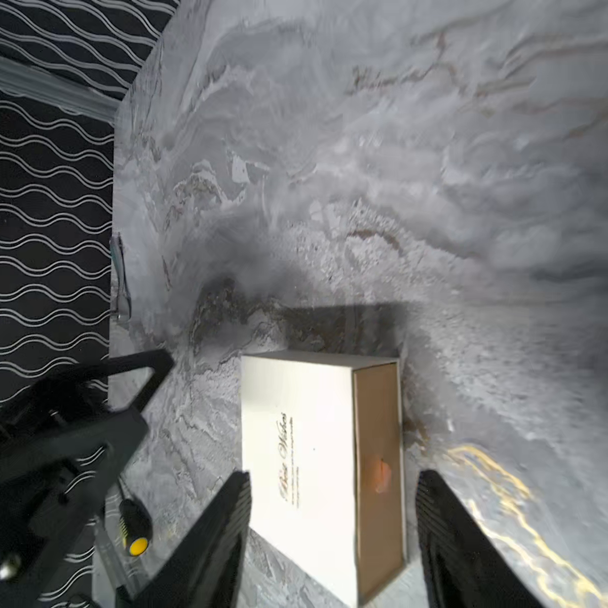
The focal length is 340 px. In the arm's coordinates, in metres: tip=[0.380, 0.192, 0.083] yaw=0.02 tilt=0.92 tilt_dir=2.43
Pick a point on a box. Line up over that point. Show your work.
Box: pixel (321, 404)
Where the gripper would land: (338, 491)
Offset right in the image ≈ -0.043 m
Offset up in the image ≈ 0.013 m
Image right, in the arm's axes = (cos(yaw), sin(yaw)) = (cos(0.02), sin(0.02)) = (1.000, 0.020)
Image up, in the arm's axes = (-sin(yaw), cos(yaw)) = (-0.020, 1.000)
Move = offset right * image right + offset up * image up = -0.043 * (1.000, 0.020) + 0.013 * (-0.020, 1.000) = (-0.043, 0.012) m
Target = tip + move = (0.380, 0.192) + (-0.043, 0.012) = (0.337, 0.204) m
Distance to move = sqrt((-0.043)^2 + 0.012^2) = 0.045 m
Lined up already (within 0.02 m)? 0.045 >= 0.02, so no
